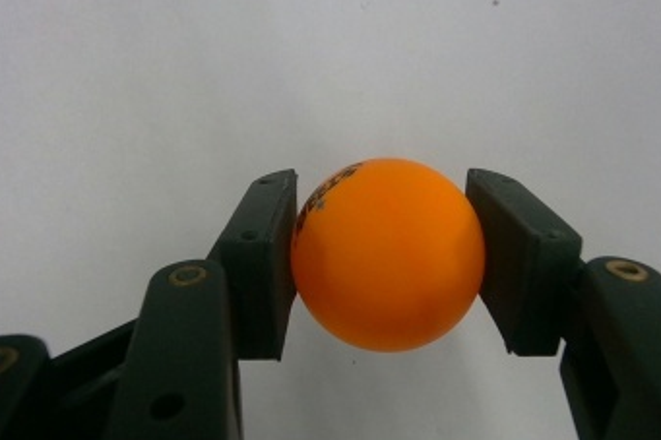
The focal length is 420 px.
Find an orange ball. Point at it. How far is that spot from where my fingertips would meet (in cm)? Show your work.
Where the fingertips would meet: pixel (385, 237), depth ≈ 11.2 cm
Orange ball: pixel (388, 239), depth ≈ 8.8 cm
Ahead = object depth − fingertip depth = 8.8 − 11.2 = -2.4 cm
Right of the fingertips ≈ -0.1 cm
Down from the fingertips ≈ -0.1 cm
Straight-line distance = √(ahead² + right² + down²) = √((-2.4)² + (-0.1)² + (-0.1)²) = 2.4 cm
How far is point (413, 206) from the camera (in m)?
0.09
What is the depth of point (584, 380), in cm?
7.0
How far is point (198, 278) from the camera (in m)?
0.07
